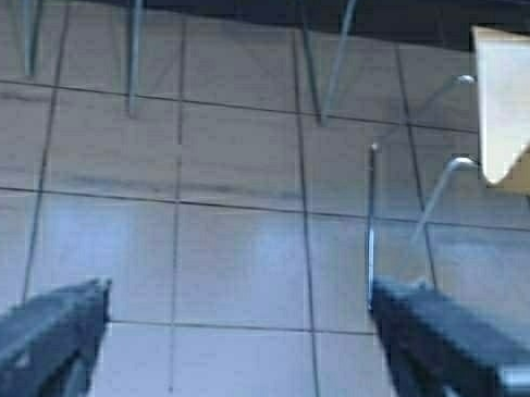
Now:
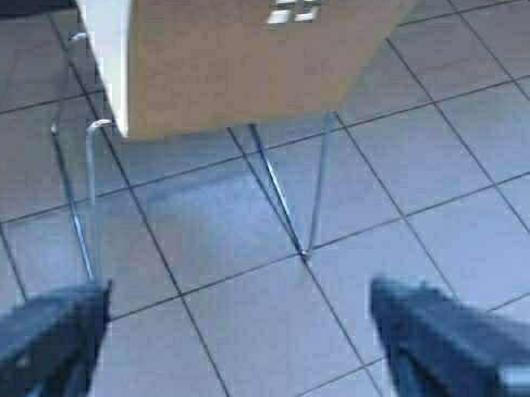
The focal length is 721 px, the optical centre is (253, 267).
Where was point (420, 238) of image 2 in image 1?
out of view
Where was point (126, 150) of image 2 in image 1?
[432, 187]
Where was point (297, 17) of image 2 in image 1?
out of view
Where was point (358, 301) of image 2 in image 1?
out of view
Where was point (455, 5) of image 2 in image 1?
out of view
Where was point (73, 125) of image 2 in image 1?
[389, 148]
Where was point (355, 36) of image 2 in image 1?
out of view
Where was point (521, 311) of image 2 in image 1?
out of view
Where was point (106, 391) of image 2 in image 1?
[352, 396]
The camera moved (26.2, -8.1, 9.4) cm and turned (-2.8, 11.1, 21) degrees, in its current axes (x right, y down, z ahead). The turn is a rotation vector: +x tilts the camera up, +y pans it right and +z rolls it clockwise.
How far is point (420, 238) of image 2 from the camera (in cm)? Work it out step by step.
Match in image 1: out of view, so can't triangulate
Estimated depth ≈ 162.5 cm
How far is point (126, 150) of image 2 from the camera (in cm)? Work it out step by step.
Match in image 1: (432, 187)
Lens distortion: small
Without the rotation = (432, 187) rotated by (2.8, -11.1, -21) degrees = (247, 121)
Disparity in x = 247 - 126 = 121 px
Pixels from centre = 247 - 253 = -6 px
Depth = (focal length * move right - pixels from centre * move ahead) / disparity = (721 * 26.2 - (-6) * 9.4) / 121 = (18890.2 - (-56.4)) / 121 = 18946.6 / 121 = 156.6 cm
